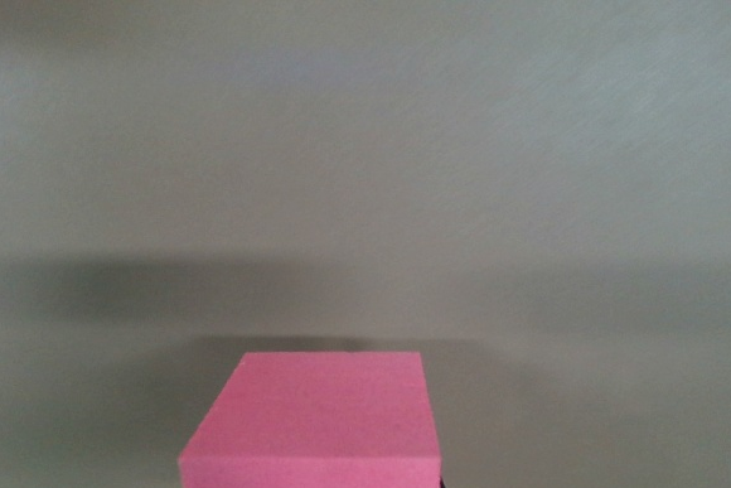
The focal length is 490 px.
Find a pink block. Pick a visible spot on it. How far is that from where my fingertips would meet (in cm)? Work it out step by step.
Where the fingertips would meet: at (326, 482), depth ≈ 16.4 cm
Pink block: at (309, 467), depth ≈ 10.9 cm
Ahead = object depth − fingertip depth = 10.9 − 16.4 = -5.5 cm
Right of the fingertips ≈ 0.0 cm
Down from the fingertips ≈ -2.4 cm
Total distance = √(ahead² + right² + down²) = √((-5.5)² + 0.0² + (-2.4)²) = 6.0 cm
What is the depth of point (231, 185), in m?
0.212
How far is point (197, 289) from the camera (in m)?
0.221
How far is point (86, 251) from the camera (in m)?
0.220
